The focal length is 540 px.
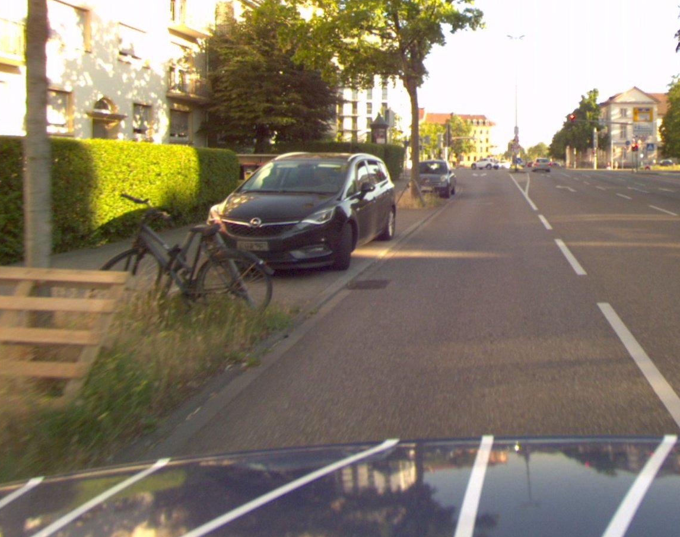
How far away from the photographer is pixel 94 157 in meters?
9.94

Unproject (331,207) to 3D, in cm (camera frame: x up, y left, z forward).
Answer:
(82, 4, 763)

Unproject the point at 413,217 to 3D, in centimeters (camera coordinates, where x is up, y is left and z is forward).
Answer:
(139, -214, 1527)

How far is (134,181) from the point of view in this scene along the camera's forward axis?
10.8 meters

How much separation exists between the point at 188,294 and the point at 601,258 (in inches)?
235

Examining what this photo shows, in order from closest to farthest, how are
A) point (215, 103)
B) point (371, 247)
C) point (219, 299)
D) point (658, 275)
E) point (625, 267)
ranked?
point (219, 299), point (658, 275), point (625, 267), point (371, 247), point (215, 103)

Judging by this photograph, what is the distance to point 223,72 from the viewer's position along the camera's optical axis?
25.1 metres

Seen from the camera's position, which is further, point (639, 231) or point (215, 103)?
point (215, 103)

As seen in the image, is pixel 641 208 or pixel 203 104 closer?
pixel 641 208

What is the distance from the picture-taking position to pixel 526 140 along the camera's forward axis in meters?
48.0

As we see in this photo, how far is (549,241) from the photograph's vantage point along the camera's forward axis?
389 inches

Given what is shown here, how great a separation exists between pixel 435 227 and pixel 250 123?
15.3m

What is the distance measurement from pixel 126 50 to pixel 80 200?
15120mm

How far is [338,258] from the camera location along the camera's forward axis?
755 centimetres

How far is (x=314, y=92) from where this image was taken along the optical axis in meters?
26.1

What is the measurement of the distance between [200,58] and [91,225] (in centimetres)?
1949

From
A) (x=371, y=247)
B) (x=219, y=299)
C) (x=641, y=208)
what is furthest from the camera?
(x=641, y=208)

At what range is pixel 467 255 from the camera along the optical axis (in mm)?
9181

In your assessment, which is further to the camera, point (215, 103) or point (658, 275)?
point (215, 103)

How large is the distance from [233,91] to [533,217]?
1899 centimetres

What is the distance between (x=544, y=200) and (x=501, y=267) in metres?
12.4

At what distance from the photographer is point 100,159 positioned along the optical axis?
396 inches

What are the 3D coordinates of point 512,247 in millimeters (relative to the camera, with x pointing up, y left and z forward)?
(330, -3239, 9750)
